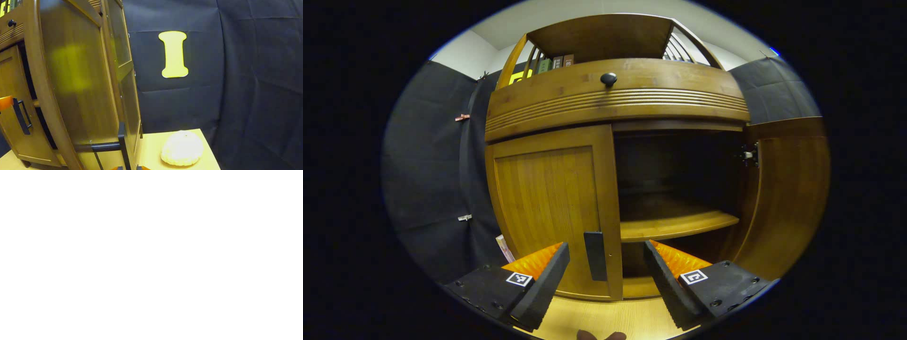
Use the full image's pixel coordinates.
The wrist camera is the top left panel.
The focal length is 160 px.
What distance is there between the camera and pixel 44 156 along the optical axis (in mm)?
418

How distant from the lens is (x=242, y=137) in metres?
0.852

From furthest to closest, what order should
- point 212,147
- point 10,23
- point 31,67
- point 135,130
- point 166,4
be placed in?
point 212,147, point 166,4, point 135,130, point 10,23, point 31,67

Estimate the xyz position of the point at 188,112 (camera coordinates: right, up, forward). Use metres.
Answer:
(0.267, -0.212, 1.053)

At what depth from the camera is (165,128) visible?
1.061 metres

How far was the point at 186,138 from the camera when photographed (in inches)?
23.24

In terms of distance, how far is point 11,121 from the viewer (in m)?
0.372

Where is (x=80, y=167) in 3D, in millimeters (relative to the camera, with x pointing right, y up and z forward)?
(-55, -75, 98)

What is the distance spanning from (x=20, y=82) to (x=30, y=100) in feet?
0.231

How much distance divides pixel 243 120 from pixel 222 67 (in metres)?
0.423

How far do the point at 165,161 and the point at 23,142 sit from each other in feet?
1.891

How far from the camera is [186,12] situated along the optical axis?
893mm

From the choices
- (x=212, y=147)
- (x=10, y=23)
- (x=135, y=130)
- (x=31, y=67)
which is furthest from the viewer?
(x=212, y=147)

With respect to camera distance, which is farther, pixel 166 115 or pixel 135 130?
pixel 166 115

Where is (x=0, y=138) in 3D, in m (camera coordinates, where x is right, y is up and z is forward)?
(-1.053, -0.407, 0.633)

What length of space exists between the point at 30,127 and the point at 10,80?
19.5 cm

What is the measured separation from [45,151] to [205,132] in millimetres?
1083

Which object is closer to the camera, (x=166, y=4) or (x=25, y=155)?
(x=25, y=155)

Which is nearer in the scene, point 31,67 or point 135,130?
point 31,67

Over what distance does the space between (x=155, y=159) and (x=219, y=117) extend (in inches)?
27.70

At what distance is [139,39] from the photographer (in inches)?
35.21

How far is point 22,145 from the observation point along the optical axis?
1.318 ft

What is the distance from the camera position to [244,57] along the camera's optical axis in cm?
81.7
